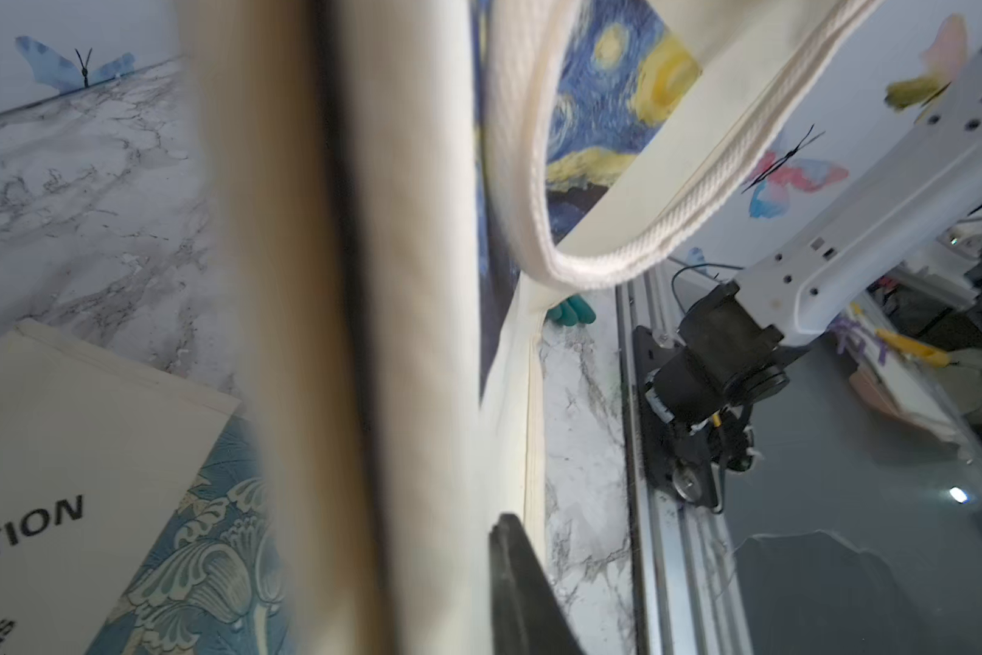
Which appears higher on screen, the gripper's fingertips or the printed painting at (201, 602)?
the gripper's fingertips
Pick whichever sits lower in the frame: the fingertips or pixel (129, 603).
pixel (129, 603)
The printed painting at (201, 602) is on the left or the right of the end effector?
left
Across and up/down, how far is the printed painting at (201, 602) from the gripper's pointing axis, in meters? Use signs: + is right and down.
(-0.139, 0.152)
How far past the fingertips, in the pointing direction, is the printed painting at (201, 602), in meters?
0.066
